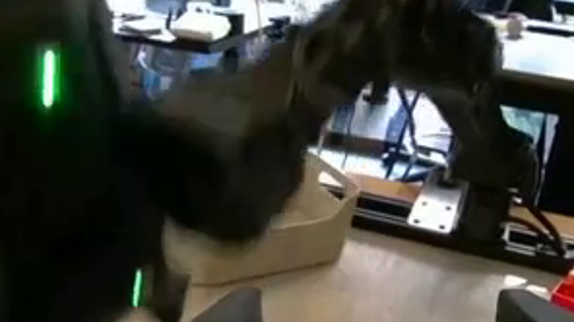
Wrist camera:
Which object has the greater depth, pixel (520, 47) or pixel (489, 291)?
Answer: pixel (520, 47)
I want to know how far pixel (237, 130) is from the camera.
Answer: ~240 millimetres
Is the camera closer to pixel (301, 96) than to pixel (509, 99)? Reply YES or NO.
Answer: YES
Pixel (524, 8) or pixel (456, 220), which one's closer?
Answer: pixel (456, 220)
